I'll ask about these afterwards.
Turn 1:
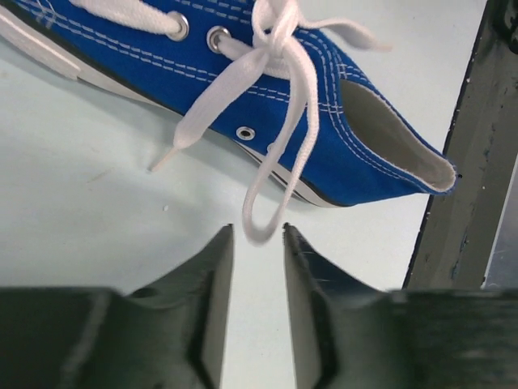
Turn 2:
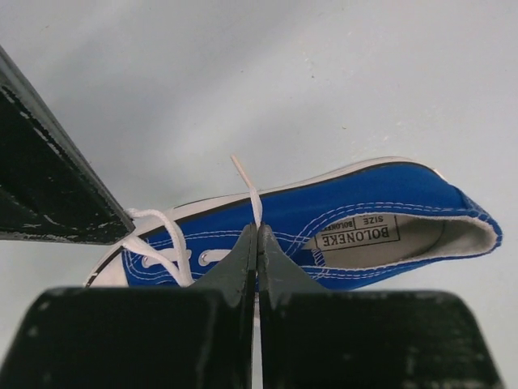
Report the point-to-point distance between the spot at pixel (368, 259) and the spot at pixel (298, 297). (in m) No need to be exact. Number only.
0.17

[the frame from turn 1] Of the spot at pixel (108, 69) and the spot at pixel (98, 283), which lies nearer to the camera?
spot at pixel (108, 69)

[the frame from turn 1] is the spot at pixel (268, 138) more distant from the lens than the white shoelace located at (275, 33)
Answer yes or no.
Yes.

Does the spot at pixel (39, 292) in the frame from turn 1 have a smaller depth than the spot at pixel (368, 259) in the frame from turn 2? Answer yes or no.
Yes.

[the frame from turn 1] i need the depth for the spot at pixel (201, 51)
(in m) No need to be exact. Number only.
0.12

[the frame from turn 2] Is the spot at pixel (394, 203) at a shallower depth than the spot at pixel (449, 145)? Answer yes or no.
Yes.

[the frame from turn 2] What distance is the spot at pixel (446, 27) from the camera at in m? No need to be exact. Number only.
0.18

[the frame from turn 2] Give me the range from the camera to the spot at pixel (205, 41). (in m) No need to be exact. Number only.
0.21

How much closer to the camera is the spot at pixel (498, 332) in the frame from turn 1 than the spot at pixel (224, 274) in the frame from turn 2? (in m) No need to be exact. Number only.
0.06

